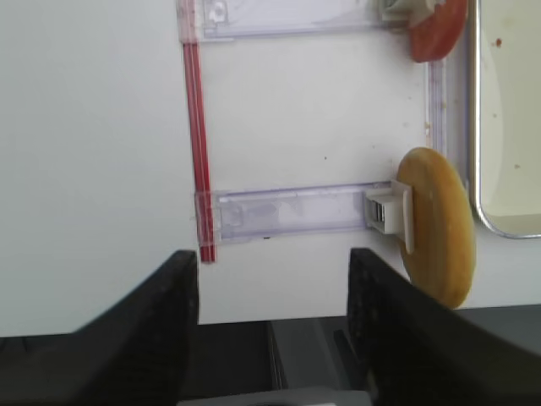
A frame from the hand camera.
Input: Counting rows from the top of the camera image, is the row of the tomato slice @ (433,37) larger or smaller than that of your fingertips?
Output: Smaller.
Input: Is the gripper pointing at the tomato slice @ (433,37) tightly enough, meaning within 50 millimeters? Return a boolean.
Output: false
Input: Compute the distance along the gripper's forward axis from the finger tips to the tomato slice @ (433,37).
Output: 151 millimeters forward.
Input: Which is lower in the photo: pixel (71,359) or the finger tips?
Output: Pixel (71,359).
